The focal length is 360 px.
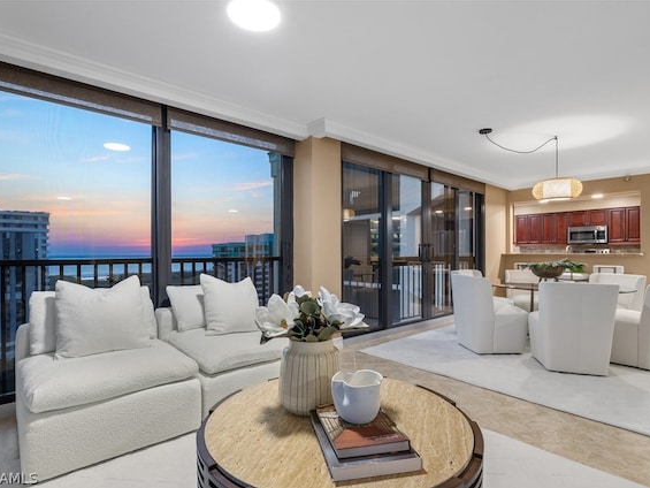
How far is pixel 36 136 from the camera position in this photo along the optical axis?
8.97 ft

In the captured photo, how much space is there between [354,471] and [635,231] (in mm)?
7771

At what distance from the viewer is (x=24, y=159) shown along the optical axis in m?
2.69

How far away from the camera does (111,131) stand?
308cm

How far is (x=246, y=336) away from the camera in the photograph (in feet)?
9.27

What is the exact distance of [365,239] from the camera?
4883 mm

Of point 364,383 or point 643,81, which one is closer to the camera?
point 364,383

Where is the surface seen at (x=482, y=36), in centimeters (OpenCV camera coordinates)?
(102, -134, 236)

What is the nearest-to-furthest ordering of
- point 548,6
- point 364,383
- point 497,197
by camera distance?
point 364,383
point 548,6
point 497,197

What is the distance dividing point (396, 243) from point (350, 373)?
391cm

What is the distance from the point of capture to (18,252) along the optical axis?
269cm

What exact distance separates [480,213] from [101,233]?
20.5 feet

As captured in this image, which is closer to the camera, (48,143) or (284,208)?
(48,143)

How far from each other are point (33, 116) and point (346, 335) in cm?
366

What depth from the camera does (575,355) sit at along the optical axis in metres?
3.37

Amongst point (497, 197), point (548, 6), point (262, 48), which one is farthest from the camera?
point (497, 197)

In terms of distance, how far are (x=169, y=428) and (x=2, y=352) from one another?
151 cm

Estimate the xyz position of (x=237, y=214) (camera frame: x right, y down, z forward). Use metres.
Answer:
(-0.94, -0.32, 3.93)

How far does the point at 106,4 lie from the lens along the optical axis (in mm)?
2036

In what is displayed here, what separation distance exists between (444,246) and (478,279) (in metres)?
2.24

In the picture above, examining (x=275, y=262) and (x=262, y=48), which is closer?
(x=262, y=48)

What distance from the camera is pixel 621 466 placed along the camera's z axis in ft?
6.45

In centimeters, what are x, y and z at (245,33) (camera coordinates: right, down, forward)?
(-50, -134, 232)
